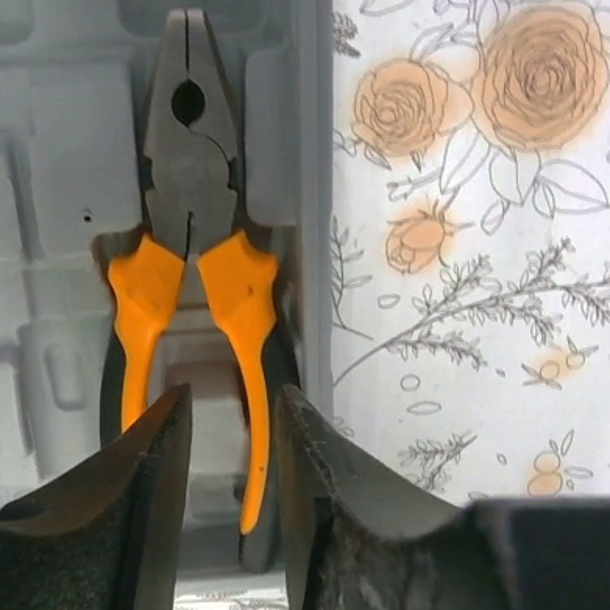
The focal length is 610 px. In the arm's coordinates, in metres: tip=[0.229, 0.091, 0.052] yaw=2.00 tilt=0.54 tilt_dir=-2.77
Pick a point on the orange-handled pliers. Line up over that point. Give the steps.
Orange-handled pliers: at (189, 138)
Going straight down, the gripper lands at: (229, 362)
Offset right in the picture ≈ -0.010 m
Offset up in the picture ≈ 0.060 m
Picture right, in the arm's axes = (cos(yaw), sin(yaw)) = (cos(2.00), sin(2.00)) = (-0.416, 0.909)
Picture up, in the arm's axes = (-sin(yaw), cos(yaw)) = (-0.909, -0.416)
Move = offset right * picture right + offset up * picture up = -0.010 * (-0.416, 0.909) + 0.060 * (-0.909, -0.416) = (-0.050, -0.034) m
Goal = tip + move = (0.229, 0.091) + (-0.050, -0.034) = (0.179, 0.057) m
Distance to move = sqrt((-0.050)^2 + (-0.034)^2) = 0.060 m
Lined up to begin with (within 0.02 m)? 0.060 >= 0.02, so no
